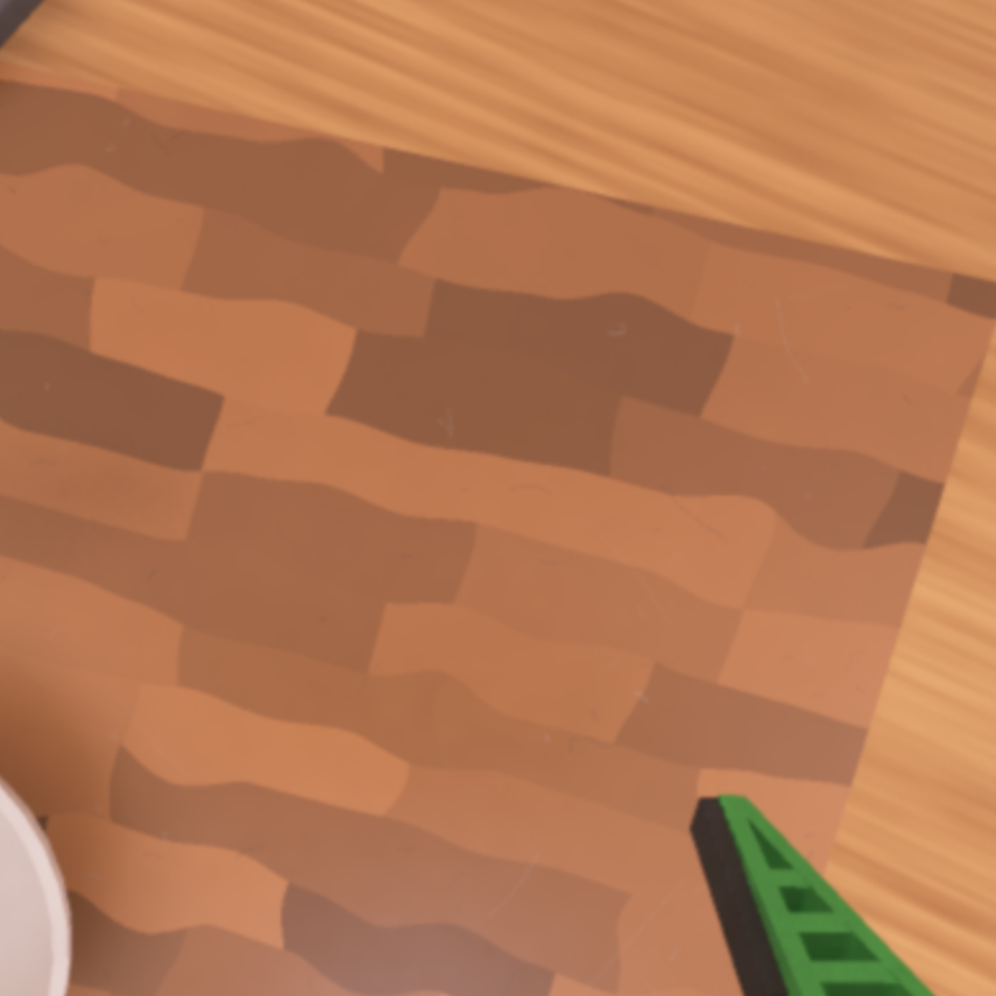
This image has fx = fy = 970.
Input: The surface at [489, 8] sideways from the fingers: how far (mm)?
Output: Should be 32mm right.
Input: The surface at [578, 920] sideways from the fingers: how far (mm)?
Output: Should be 53mm right.
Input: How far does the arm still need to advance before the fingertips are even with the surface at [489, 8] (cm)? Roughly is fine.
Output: 14cm in the pointing direction.
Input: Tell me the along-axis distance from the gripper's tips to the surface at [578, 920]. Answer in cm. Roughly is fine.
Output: 4cm from the fingertips.
